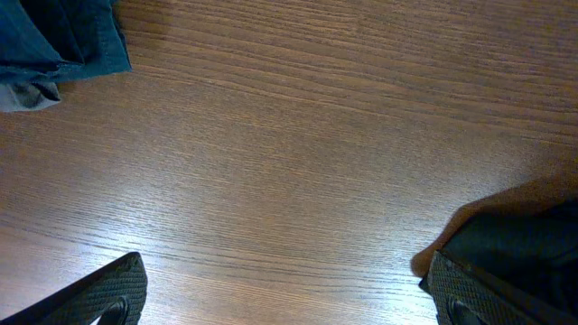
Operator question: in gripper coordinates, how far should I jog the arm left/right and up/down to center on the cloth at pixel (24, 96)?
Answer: 7.5 in left; 0.9 in up
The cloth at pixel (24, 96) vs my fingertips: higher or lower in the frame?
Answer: higher
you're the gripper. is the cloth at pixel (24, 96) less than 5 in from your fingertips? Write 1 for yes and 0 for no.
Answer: 0
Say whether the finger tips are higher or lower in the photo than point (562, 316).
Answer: higher
